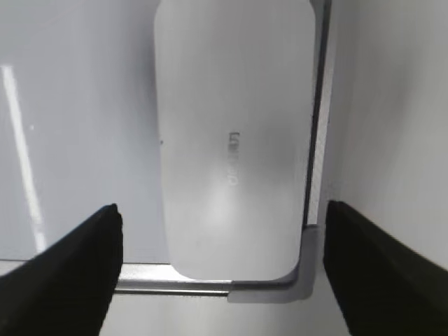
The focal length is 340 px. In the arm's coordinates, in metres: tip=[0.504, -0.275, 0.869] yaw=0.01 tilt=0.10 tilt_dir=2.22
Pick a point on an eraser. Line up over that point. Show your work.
Eraser: pixel (235, 134)
Going straight down, the gripper lands at: (225, 184)
Error right in the image ≈ 0.004 m
Error up in the image ≈ 0.024 m
Image right, in the arm's axes = (cos(yaw), sin(yaw)) = (cos(0.01), sin(0.01)) = (1.000, 0.010)
Image up, in the arm's axes = (-sin(yaw), cos(yaw)) = (-0.010, 1.000)
Move = error right * image right + error up * image up = 0.004 * (1.000, 0.010) + 0.024 * (-0.010, 1.000) = (0.004, 0.024) m
New position = tip + move = (0.504, -0.275) + (0.004, 0.024) = (0.508, -0.251) m
Length of the move = sqrt(0.004^2 + 0.024^2) = 0.024 m
Lined up before moving (within 0.02 m)? 0.024 >= 0.02, so no
